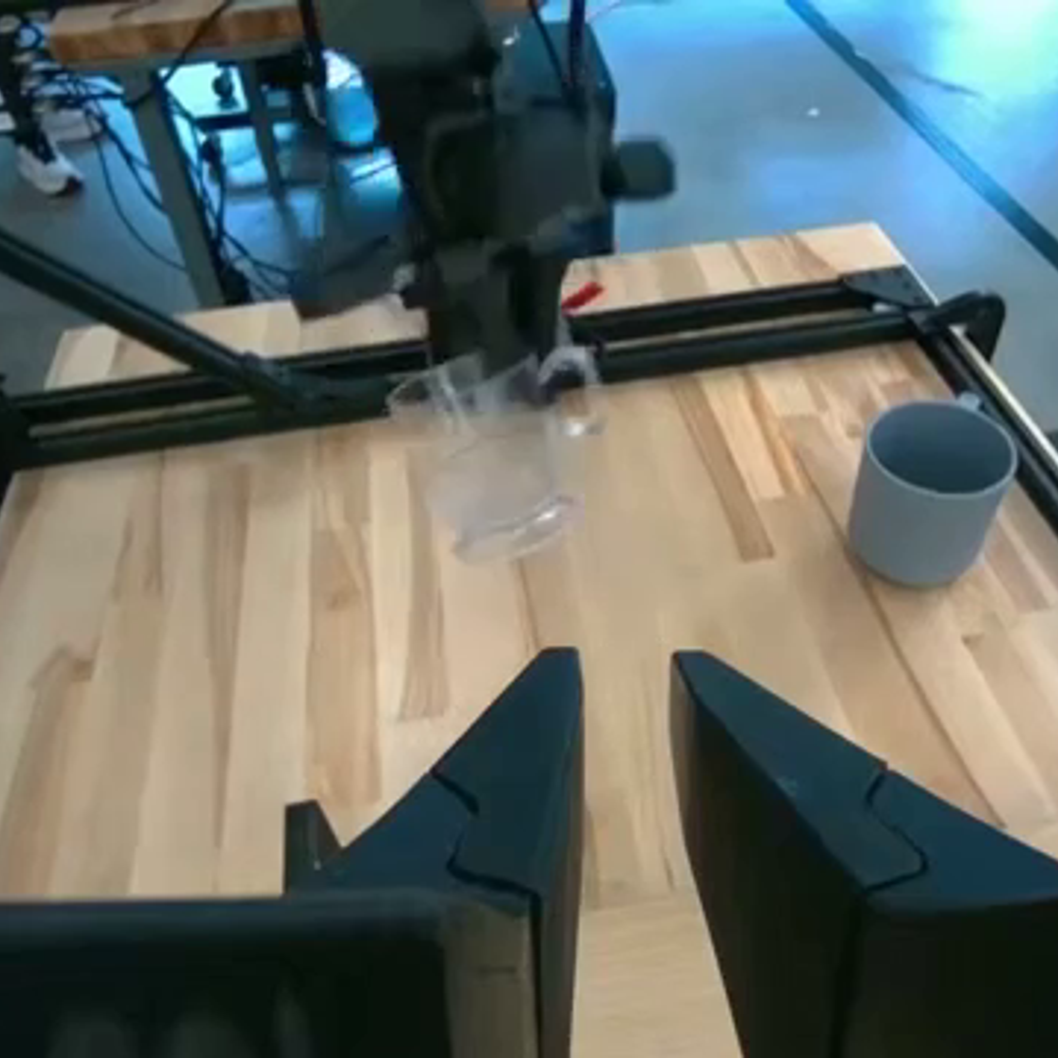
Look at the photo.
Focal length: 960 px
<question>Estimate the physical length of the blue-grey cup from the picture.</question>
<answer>Judging from the image, the blue-grey cup is about 119 millimeters long.</answer>
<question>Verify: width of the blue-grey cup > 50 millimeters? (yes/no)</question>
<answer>yes</answer>
